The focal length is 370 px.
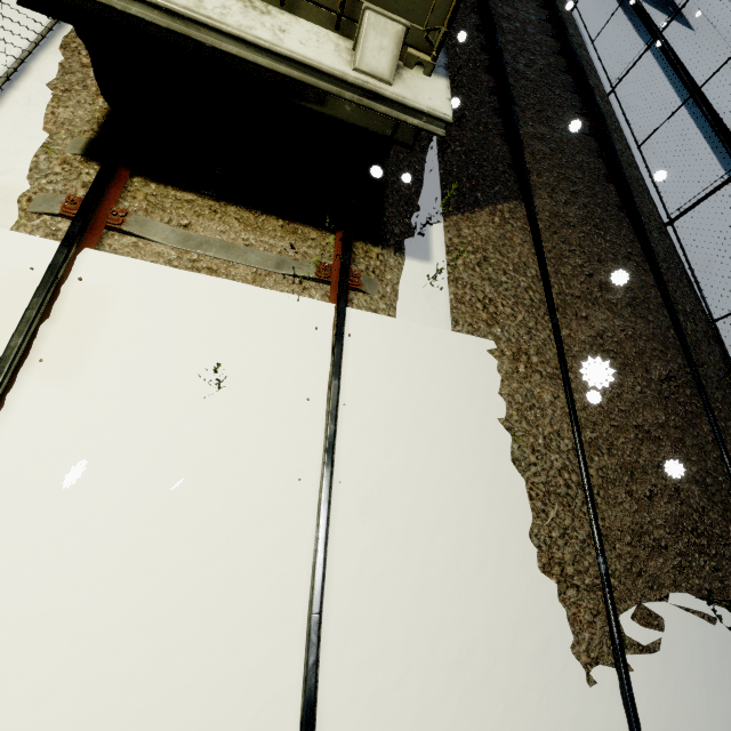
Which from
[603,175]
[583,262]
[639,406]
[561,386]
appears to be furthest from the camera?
[603,175]

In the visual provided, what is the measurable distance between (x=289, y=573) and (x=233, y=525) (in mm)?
477

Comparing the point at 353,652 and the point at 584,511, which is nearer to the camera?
the point at 353,652

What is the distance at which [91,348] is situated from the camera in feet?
8.37

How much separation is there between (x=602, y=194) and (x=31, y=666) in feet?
26.3

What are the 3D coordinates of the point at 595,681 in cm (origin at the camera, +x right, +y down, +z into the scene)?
(170, 234, 271)

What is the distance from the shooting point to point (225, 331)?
2910 millimetres

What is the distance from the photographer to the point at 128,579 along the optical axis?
83.0 inches

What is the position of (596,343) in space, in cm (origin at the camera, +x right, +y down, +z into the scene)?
(268, -26, 423)

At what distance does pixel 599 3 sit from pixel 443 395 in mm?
17143

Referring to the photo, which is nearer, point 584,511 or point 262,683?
point 262,683

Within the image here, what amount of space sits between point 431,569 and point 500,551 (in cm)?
64

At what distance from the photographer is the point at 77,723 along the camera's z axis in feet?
5.99

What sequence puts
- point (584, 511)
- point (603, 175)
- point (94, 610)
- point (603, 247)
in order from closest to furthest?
point (94, 610)
point (584, 511)
point (603, 247)
point (603, 175)

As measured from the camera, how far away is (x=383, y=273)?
3.85m

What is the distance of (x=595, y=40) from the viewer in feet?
31.8

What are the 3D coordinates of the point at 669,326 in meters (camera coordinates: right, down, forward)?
(4.03, -0.52, 4.84)

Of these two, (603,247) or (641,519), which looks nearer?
(641,519)

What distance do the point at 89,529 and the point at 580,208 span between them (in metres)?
6.72

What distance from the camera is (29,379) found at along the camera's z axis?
2354mm

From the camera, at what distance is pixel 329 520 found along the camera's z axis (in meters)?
2.50

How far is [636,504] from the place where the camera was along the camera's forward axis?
3465 millimetres

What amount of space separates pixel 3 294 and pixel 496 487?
13.0 feet
